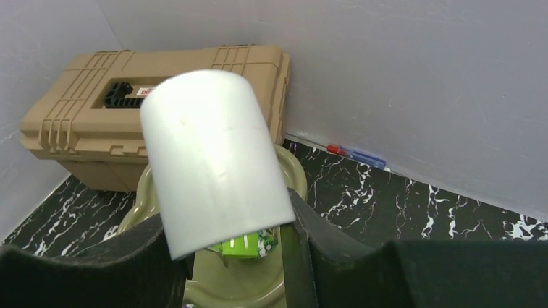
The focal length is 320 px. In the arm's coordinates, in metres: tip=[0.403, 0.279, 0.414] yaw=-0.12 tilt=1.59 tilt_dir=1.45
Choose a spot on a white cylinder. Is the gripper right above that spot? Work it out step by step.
White cylinder: at (218, 178)
Where the gripper would land: (239, 194)
Gap right in the image ≈ 0.003 m
Gap up in the image ≈ -0.025 m, after correcting for the viewing angle (in raw pixels, the point is above the landing spot)
Image right, in the arm's axes = (cos(yaw), sin(yaw)) = (cos(-0.12), sin(-0.12)) = (0.993, -0.120)
Image up, in the arm's axes = (-sin(yaw), cos(yaw)) = (0.120, 0.993)
Move = gap right * image right + gap up * image up = 0.003 * (0.993, -0.120) + (-0.025) * (0.120, 0.993) = (0.000, -0.025) m
New position = tip + move = (0.403, 0.279) + (0.000, -0.025) = (0.403, 0.254) m
Length of the move = sqrt(0.000^2 + (-0.025)^2) = 0.025 m
Lined up (within 0.02 m)? 0.025 >= 0.02, so no
